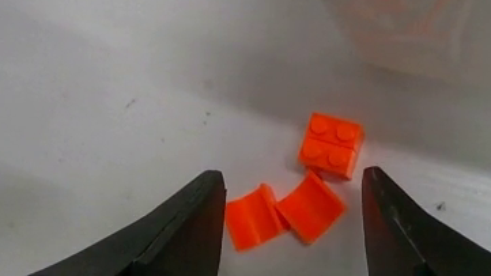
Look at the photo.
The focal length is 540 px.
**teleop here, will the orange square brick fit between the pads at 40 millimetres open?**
Yes.

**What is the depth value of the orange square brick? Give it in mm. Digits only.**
160

